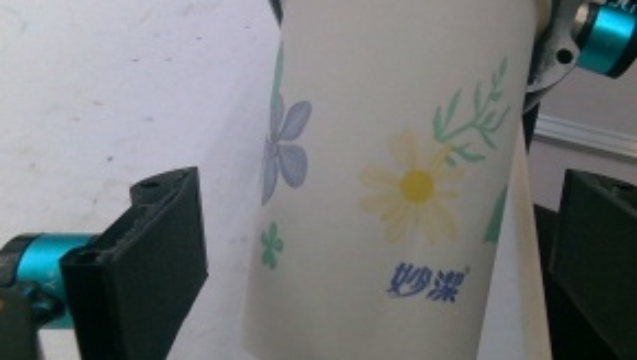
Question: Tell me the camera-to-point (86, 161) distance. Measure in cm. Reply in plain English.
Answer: In camera coordinates, point (86, 161) has a depth of 23.7 centimeters.

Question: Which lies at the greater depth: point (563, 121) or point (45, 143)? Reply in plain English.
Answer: Measured from the camera, the farther of point (563, 121) and point (45, 143) is point (563, 121).

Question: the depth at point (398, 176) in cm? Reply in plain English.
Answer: Point (398, 176) sits 9.1 centimeters from the camera.

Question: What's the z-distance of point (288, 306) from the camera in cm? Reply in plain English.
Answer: From the viewpoint of this photo, point (288, 306) is 9.6 centimeters away.

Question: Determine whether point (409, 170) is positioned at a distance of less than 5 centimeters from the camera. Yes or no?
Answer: No.

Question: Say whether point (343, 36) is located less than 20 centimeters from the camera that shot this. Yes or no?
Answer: Yes.

